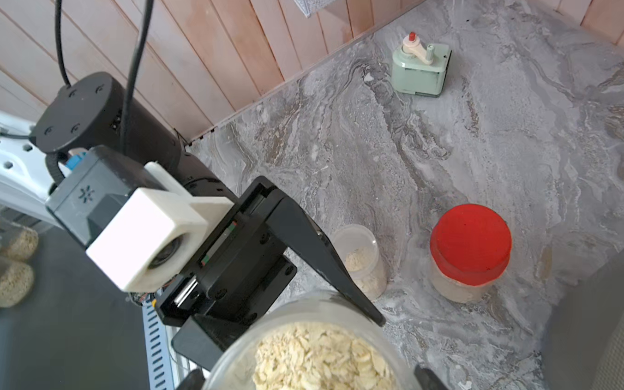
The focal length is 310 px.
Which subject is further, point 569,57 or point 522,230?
point 569,57

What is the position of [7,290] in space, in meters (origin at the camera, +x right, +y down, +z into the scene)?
(-0.580, 0.170, 0.583)

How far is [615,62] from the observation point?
0.468 metres

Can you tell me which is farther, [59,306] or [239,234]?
[59,306]

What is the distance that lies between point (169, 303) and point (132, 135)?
0.095 metres

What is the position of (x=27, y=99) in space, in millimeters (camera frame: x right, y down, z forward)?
(-527, -163, 582)

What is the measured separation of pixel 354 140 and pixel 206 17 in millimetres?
353

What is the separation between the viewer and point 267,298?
20.5 cm

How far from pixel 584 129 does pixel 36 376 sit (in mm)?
939

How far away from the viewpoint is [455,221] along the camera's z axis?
0.299 m

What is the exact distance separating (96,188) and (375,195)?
16.26 inches

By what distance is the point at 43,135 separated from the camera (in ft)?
0.601

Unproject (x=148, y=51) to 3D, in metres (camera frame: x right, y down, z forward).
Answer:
(-0.308, -0.252, 0.599)

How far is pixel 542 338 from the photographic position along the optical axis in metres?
0.338

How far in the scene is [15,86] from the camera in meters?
0.561

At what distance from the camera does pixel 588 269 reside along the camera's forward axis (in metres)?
0.358

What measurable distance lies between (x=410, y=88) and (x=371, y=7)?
0.881ft

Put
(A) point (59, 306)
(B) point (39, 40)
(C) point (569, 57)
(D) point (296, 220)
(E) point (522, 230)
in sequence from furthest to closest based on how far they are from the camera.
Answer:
1. (A) point (59, 306)
2. (B) point (39, 40)
3. (C) point (569, 57)
4. (E) point (522, 230)
5. (D) point (296, 220)

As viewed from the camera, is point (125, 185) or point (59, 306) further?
point (59, 306)

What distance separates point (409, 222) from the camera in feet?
1.474

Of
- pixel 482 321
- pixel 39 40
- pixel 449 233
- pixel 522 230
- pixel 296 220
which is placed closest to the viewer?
pixel 296 220

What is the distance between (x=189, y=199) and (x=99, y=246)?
0.126 ft

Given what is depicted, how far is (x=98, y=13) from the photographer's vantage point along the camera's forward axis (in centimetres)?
53.2
